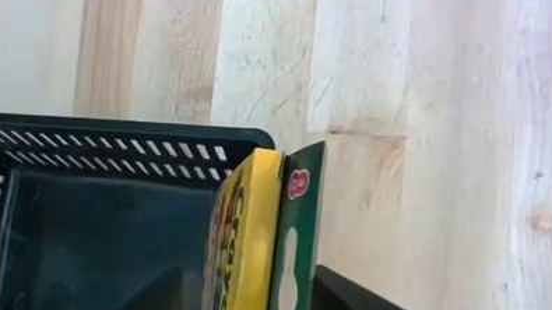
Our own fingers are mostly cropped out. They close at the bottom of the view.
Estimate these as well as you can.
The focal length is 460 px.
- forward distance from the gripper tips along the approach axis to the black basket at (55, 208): 126 millimetres
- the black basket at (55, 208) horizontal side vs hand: left
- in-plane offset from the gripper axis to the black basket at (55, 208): left 92 millimetres, then down 23 millimetres
